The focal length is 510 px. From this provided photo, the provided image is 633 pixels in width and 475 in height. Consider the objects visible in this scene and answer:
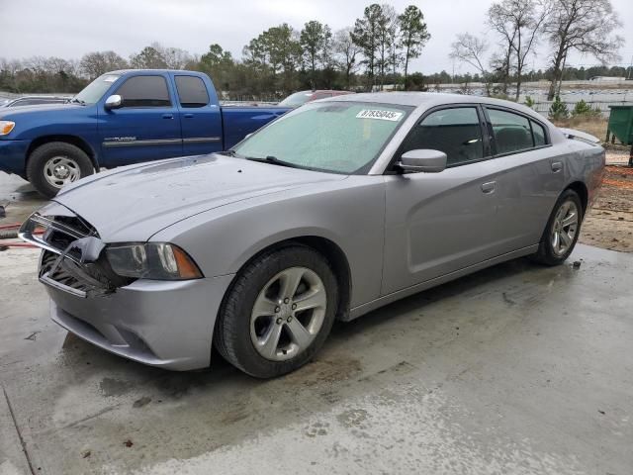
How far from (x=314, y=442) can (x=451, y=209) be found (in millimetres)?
1859

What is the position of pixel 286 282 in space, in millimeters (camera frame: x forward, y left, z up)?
(2664, 158, -236)

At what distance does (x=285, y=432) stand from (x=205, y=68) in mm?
68383

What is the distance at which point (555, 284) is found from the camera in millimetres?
4305

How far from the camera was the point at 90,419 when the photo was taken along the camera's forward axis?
239cm

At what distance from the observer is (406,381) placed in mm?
2768

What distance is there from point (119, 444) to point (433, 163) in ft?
7.20

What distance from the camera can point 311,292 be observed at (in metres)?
2.81

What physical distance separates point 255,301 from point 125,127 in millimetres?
5665

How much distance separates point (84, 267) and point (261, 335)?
3.07ft

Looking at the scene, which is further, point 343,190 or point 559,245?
point 559,245

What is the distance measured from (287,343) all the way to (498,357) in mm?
1287

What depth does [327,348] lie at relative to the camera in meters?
3.11

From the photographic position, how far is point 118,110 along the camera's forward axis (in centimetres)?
727

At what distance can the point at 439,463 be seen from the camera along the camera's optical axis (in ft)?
7.07

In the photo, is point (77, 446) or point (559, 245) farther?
point (559, 245)

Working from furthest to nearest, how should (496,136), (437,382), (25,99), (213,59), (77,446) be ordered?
(213,59)
(25,99)
(496,136)
(437,382)
(77,446)

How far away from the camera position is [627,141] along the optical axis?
11914mm

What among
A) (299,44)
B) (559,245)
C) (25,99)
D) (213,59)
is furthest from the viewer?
(213,59)

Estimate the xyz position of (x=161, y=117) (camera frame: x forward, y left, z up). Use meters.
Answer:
(7.57, 2.30, 1.79)

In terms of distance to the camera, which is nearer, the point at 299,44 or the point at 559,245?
the point at 559,245

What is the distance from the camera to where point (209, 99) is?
8.12 meters

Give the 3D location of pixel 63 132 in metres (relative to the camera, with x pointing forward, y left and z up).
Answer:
(6.89, 3.43, 1.43)
